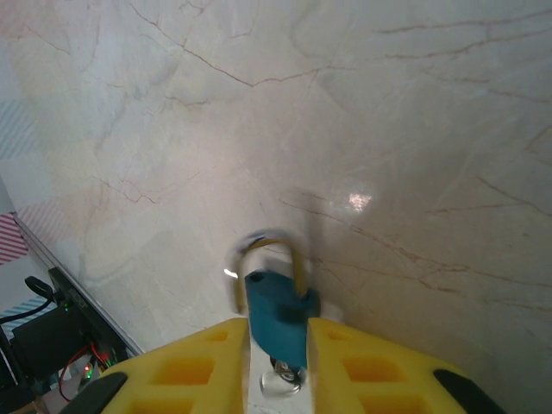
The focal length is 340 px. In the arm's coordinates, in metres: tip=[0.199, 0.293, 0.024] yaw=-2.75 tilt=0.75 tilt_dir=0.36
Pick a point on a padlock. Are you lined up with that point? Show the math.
Padlock: pixel (274, 302)
Going straight down, the gripper lands at: (290, 325)
Offset right in the picture ≈ -0.006 m
Offset up in the picture ≈ 0.005 m
Picture right, in the arm's axes = (cos(yaw), sin(yaw)) = (cos(-2.75), sin(-2.75)) = (-0.924, -0.382)
Picture up, in the arm's axes = (-sin(yaw), cos(yaw)) = (0.382, -0.924)
Move = offset right × picture right + offset up × picture up = -0.006 × (-0.924, -0.382) + 0.005 × (0.382, -0.924) = (0.007, -0.002) m
New position = tip + move = (0.199, 0.293) + (0.007, -0.002) = (0.206, 0.291) m
Length of the move = √(0.007² + (-0.002)²) = 0.007 m
Lined up (within 0.02 m)? 0.007 < 0.02, so yes
